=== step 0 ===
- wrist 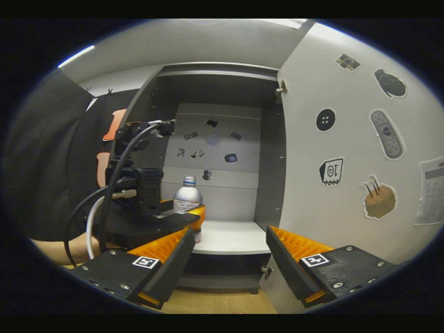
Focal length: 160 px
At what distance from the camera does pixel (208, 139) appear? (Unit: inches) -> 25.2 inches
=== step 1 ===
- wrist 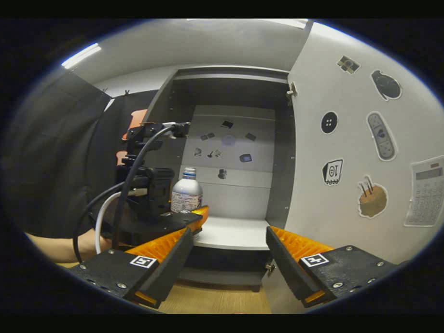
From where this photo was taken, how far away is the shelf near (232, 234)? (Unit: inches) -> 16.4 inches
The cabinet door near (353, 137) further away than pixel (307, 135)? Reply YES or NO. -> NO
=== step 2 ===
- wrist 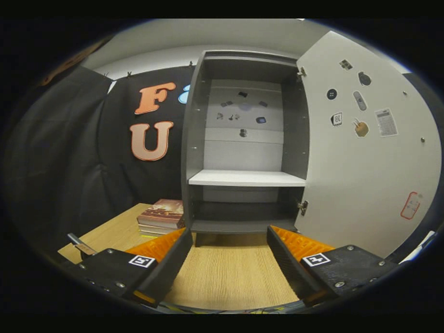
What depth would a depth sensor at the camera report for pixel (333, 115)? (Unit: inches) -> 11.4 inches
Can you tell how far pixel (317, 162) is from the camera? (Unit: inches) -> 15.3 inches
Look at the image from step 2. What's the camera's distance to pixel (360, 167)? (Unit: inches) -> 8.3 inches
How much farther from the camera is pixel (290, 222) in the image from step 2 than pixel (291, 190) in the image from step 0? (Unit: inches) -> 10.5 inches
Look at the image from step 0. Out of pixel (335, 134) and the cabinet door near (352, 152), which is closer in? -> the cabinet door near (352, 152)
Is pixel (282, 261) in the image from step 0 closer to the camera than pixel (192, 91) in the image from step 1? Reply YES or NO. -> YES
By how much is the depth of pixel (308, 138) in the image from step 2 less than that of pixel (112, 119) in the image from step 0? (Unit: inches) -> 15.4 inches
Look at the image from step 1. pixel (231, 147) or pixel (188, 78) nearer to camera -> pixel (188, 78)
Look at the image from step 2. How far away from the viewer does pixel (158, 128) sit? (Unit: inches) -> 36.9 inches
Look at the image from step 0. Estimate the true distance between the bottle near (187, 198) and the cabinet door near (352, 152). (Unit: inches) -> 12.2 inches
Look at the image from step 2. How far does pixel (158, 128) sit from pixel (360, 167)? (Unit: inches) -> 41.1 inches
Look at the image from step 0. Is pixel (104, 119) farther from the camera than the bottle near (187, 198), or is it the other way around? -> pixel (104, 119)
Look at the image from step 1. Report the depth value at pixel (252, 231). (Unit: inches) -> 17.6 inches
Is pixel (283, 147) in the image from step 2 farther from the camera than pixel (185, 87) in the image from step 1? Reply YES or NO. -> YES
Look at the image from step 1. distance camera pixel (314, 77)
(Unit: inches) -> 8.7 inches
